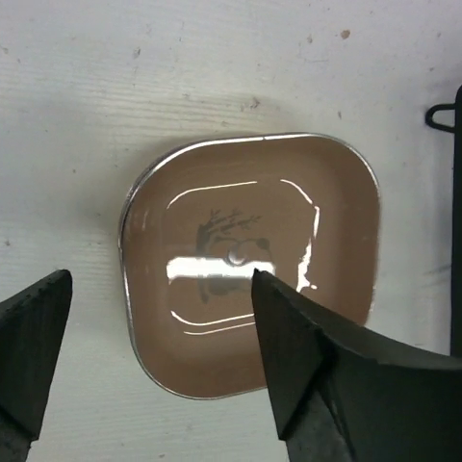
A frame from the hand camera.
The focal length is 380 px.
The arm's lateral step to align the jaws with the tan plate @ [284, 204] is seven centimetres to the right.
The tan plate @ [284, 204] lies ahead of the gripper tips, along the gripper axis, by nine centimetres.
